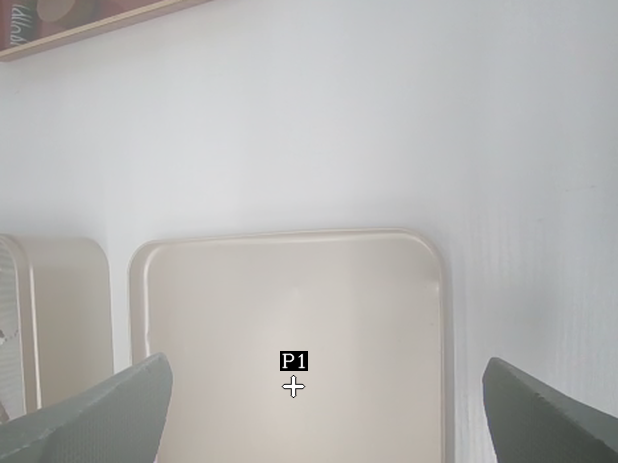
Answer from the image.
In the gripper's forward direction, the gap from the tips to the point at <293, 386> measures 0.06 m.
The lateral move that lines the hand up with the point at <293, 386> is 0.02 m left.
